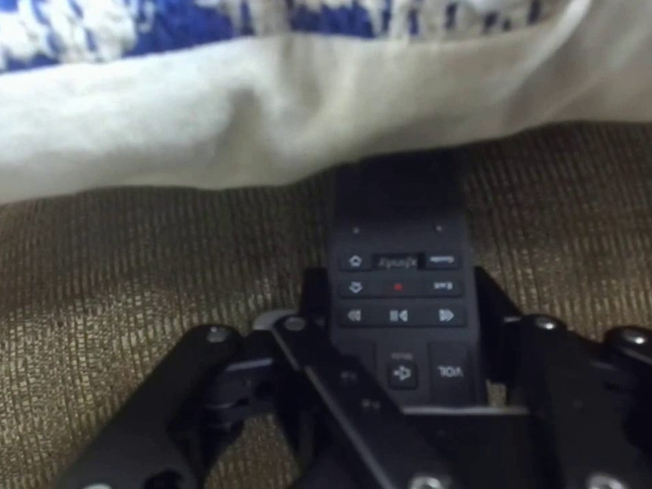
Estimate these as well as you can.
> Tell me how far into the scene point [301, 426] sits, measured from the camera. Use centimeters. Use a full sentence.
Relative to the camera, point [301, 426] sits at a depth of 10.8 cm.
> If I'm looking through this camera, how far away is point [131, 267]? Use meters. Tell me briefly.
The range from the camera to point [131, 267] is 0.189 m.
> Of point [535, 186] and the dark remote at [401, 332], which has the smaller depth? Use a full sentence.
Measured from the camera, the closer of point [535, 186] and the dark remote at [401, 332] is the dark remote at [401, 332].
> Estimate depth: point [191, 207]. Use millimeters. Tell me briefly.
The distance from the camera to point [191, 207] is 193 mm.
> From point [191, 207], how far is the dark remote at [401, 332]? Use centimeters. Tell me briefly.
Straight-line distance, point [191, 207] to the dark remote at [401, 332]: 9.9 cm.
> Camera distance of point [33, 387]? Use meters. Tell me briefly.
In camera coordinates, point [33, 387] has a depth of 0.182 m.
